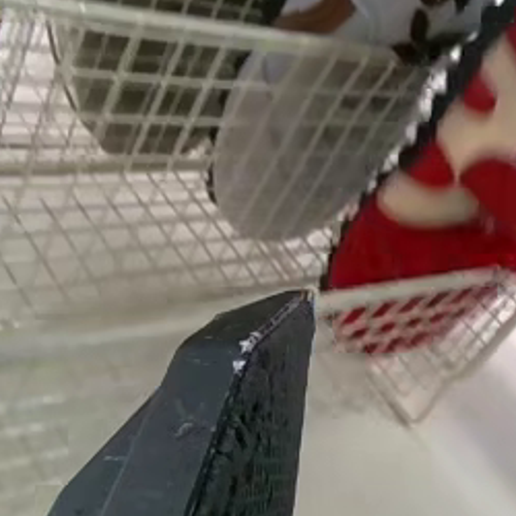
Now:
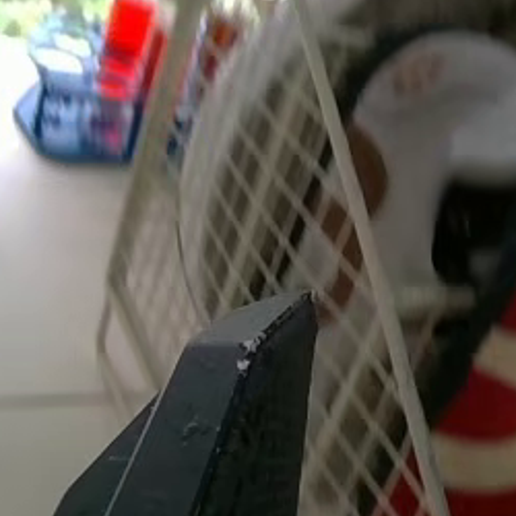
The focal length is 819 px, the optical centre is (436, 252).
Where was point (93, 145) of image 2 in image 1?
out of view
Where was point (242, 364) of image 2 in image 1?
on the gripper
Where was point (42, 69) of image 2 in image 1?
out of view
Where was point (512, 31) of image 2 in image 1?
out of view
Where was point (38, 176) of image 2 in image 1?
out of view
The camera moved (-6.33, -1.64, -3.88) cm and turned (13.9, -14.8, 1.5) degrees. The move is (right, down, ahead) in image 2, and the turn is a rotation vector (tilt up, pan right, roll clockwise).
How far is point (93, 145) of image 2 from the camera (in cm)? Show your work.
Match in image 1: out of view, so can't triangulate
Estimated depth ≈ 47.3 cm
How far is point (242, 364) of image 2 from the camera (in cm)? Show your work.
Match in image 1: it moves with the camera, so can't triangulate
Estimated depth ≈ 7.3 cm
